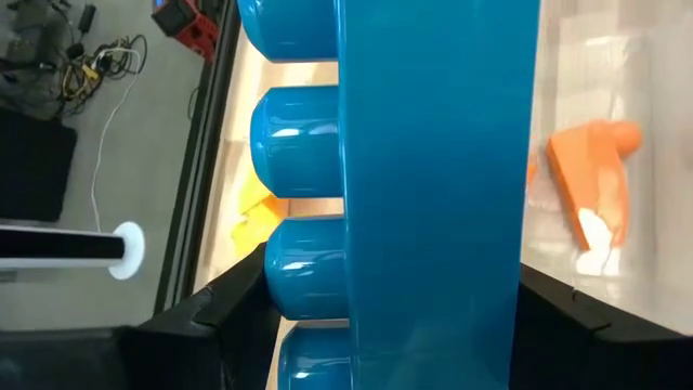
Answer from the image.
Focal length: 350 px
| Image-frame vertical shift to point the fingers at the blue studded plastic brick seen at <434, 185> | up |
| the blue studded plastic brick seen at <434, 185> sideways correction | right: 7 millimeters |
